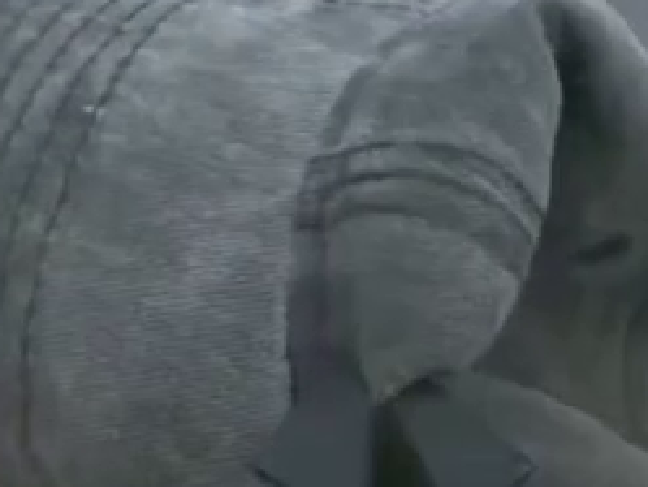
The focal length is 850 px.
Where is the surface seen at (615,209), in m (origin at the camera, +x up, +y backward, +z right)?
(0.005, -0.130, 0.044)

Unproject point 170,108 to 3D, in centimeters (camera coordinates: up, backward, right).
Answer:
(1.9, -11.7, -2.1)

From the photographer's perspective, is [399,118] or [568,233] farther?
[568,233]

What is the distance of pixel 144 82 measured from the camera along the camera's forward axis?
0.119 meters

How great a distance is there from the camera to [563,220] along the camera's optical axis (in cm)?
12.9

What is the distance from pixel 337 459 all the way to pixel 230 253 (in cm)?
4.2

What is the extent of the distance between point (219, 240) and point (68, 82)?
34 mm

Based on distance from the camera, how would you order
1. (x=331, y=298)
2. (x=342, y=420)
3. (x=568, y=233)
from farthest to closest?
1. (x=568, y=233)
2. (x=331, y=298)
3. (x=342, y=420)

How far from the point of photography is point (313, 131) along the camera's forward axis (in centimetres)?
11.2

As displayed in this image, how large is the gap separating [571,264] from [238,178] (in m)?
0.055

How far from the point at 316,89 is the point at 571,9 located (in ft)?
0.117

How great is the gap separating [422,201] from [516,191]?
1.2 centimetres

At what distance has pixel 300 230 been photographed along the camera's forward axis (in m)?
0.109

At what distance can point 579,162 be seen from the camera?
125 mm

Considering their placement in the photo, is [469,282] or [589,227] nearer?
[469,282]

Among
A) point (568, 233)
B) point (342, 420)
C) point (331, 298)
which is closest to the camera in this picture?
point (342, 420)

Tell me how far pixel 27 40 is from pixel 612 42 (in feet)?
0.276

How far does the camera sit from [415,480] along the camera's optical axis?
79 millimetres

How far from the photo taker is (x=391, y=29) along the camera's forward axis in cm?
11.8

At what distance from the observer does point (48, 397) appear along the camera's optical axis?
0.111m

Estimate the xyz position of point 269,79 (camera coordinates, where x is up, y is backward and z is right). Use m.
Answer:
(0.023, -0.117, -0.008)

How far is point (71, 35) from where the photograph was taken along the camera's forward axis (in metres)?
0.124
